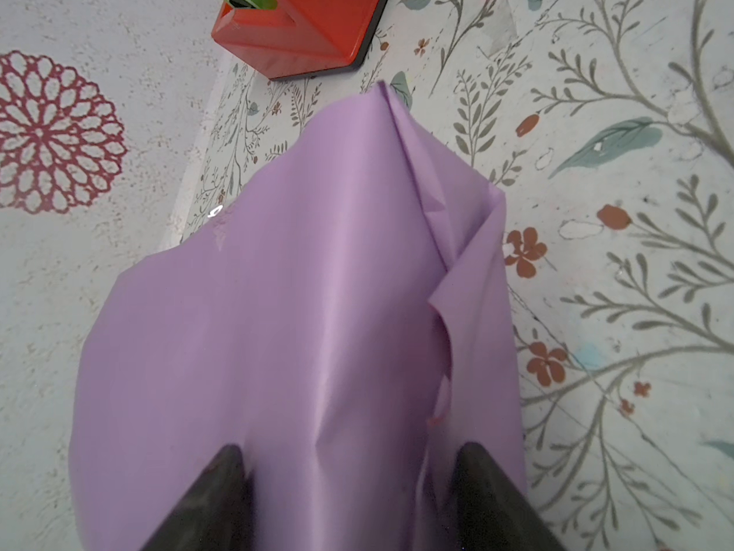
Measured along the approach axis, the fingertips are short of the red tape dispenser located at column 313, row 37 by 8.7 inches.
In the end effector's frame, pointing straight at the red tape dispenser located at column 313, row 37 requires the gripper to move up.
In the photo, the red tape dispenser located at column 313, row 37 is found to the left of the gripper.
